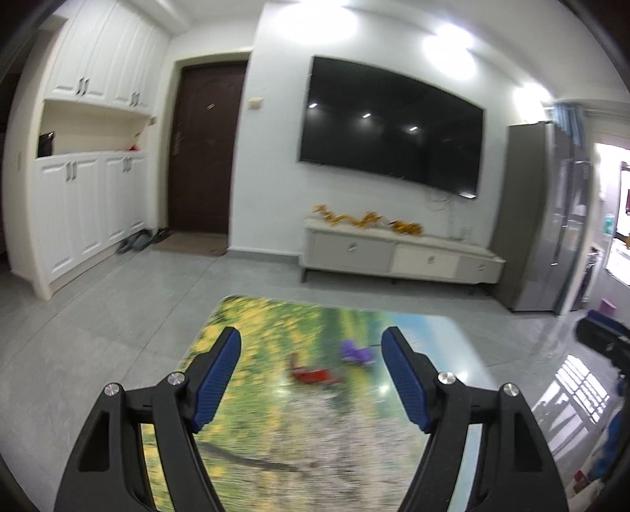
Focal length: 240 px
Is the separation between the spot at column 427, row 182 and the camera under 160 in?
Yes
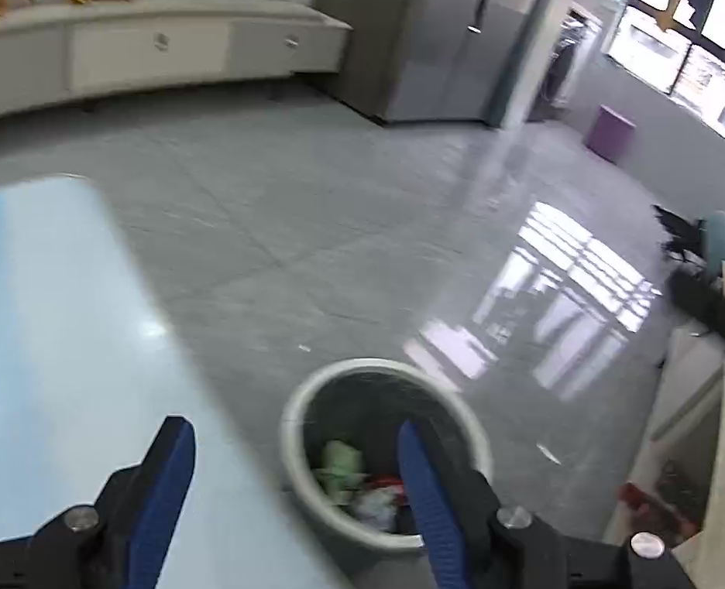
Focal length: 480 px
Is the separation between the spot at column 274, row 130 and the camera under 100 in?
Yes
